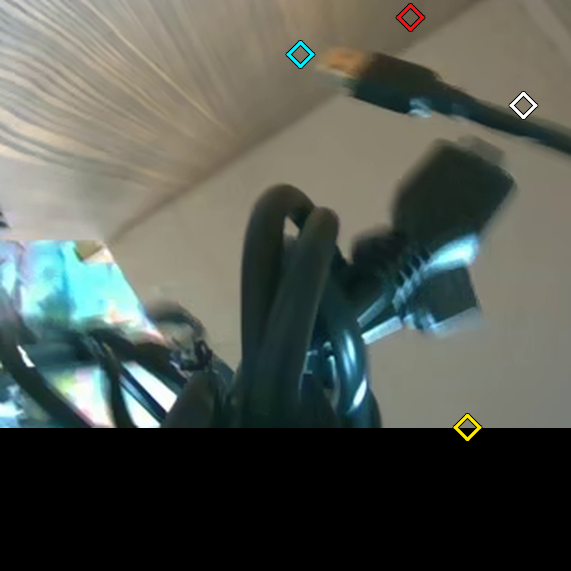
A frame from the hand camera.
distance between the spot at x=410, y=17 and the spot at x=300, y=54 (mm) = 198
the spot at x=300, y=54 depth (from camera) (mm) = 690
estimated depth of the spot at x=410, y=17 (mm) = 797
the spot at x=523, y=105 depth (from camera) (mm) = 927
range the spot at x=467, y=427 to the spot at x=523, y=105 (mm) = 488
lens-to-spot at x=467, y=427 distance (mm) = 910
